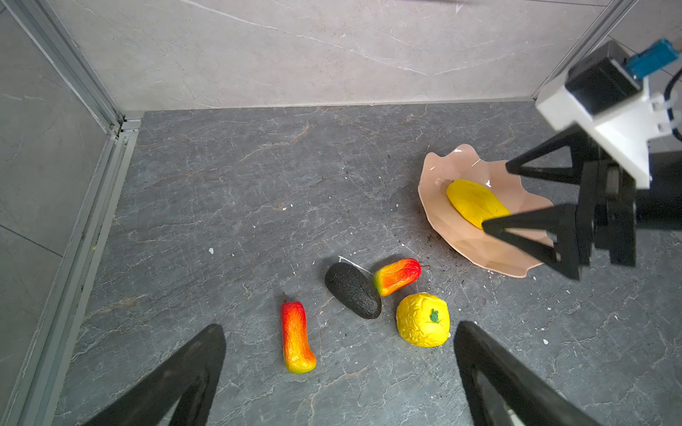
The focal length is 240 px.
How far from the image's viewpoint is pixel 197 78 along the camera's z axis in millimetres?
491

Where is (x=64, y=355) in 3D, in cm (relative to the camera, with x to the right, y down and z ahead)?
(-33.5, 17.1, 28.9)

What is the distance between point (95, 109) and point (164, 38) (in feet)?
0.62

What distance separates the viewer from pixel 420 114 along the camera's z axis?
644 millimetres

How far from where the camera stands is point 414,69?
595mm

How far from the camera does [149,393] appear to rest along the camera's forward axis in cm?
6.0

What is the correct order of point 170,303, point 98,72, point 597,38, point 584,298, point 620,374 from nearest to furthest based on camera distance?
point 170,303 < point 620,374 < point 584,298 < point 98,72 < point 597,38

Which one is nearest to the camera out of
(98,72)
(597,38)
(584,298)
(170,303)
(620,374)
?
(170,303)

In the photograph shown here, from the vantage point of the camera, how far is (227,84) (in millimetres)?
514

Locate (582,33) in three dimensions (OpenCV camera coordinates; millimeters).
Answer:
(648, -431, 636)

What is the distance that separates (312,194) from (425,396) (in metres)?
0.34

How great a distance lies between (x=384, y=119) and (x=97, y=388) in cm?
65.7

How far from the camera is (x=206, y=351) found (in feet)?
0.27

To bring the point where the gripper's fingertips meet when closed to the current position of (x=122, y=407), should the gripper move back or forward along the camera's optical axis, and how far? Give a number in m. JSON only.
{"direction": "back", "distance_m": 0.037}

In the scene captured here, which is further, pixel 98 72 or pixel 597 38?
pixel 597 38

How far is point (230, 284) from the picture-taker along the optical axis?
354 millimetres

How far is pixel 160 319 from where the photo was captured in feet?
1.05

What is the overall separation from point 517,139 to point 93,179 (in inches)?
38.34

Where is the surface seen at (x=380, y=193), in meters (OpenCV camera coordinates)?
(0.080, -0.023, 0.479)

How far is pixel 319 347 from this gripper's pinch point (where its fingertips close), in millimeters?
267

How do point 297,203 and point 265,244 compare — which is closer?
point 265,244

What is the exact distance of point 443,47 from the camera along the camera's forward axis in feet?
1.87

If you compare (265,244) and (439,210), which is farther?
(439,210)

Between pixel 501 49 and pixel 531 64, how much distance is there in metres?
0.14

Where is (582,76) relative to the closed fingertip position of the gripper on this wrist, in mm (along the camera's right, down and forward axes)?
(175, -137, 77)

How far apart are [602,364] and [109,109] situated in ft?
3.15

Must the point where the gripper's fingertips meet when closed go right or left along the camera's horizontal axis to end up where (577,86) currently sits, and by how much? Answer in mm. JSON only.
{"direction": "right", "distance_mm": 175}
